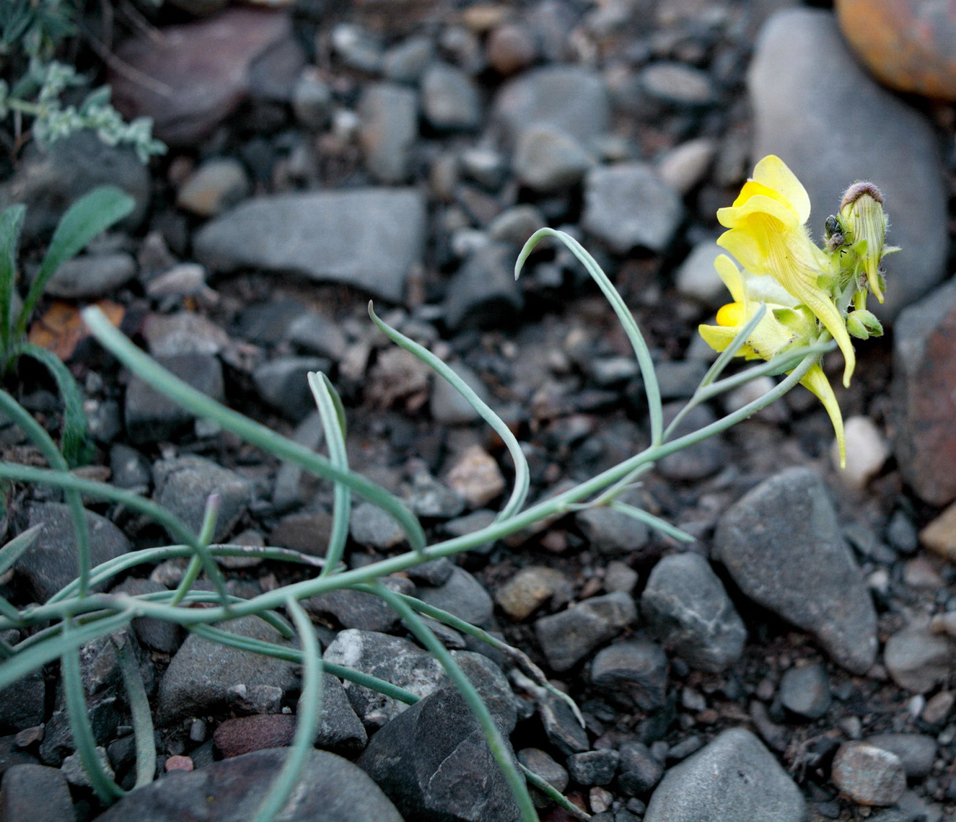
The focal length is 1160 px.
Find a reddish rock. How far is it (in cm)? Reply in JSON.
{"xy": [194, 70], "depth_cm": 23.8}
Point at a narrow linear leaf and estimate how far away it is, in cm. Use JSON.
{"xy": [75, 239], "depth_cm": 18.4}
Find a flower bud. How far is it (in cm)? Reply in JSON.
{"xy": [866, 229], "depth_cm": 14.6}
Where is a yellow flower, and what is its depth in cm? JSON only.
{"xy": [784, 245], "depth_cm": 14.7}
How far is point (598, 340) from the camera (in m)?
0.226
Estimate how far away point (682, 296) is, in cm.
22.8
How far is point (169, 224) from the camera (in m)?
0.227
